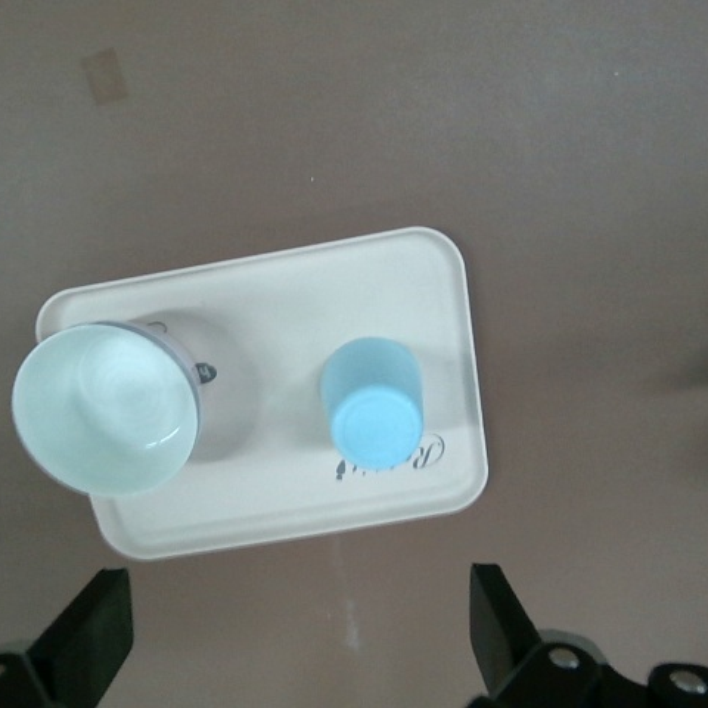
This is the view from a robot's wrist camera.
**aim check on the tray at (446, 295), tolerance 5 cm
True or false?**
False

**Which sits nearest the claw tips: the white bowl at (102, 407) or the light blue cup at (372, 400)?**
The light blue cup

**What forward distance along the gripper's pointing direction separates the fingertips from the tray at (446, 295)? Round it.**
25 cm

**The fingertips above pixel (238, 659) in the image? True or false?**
True

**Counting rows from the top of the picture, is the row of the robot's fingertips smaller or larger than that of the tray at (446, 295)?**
Larger

